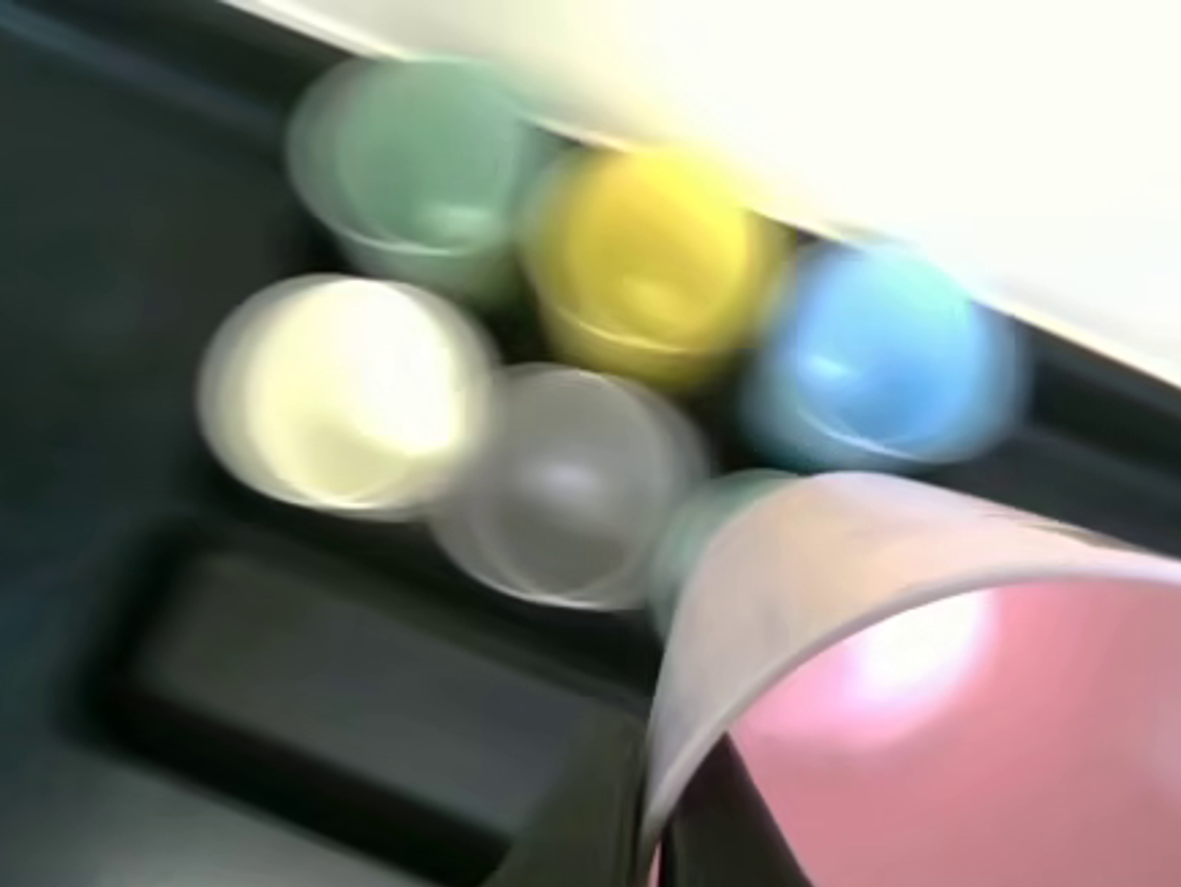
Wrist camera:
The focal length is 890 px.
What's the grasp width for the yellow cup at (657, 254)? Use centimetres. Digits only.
8.2
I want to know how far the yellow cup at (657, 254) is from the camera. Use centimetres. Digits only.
30.8
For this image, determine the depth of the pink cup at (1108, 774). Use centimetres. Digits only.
11.7
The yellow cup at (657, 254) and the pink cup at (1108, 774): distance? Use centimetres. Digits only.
23.1
